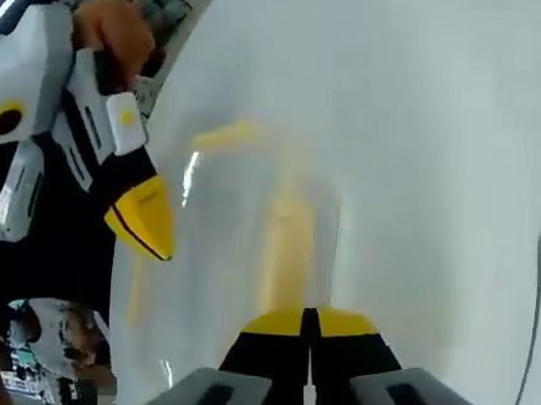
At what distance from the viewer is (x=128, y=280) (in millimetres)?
358

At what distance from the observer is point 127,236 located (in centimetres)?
15.2

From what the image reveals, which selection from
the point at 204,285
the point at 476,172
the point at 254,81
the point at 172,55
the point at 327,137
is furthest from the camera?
the point at 172,55

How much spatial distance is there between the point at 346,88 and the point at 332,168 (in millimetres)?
81

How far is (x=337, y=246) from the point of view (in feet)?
0.596

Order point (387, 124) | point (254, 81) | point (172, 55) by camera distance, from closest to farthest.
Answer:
point (387, 124) → point (254, 81) → point (172, 55)

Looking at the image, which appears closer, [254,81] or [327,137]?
[327,137]

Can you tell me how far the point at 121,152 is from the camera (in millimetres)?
130

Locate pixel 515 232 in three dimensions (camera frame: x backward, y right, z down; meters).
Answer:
(-0.109, 0.149, 0.021)

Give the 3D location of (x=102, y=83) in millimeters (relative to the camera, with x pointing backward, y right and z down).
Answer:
(-127, -108, -71)

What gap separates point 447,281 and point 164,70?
340.2 cm

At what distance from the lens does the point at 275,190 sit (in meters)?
0.230

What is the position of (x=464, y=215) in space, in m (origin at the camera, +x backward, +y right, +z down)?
(-0.134, 0.122, 0.010)

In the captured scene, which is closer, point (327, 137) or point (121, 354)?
point (327, 137)

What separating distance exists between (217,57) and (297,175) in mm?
305

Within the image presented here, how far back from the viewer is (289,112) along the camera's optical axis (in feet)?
0.816

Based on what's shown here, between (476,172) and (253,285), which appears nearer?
(476,172)

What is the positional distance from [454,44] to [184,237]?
0.344 m

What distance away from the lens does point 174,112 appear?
0.412 m

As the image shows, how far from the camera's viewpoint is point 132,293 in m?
0.342

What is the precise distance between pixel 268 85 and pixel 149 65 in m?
3.390

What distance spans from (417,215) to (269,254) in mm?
120

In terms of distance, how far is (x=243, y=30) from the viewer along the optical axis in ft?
1.247
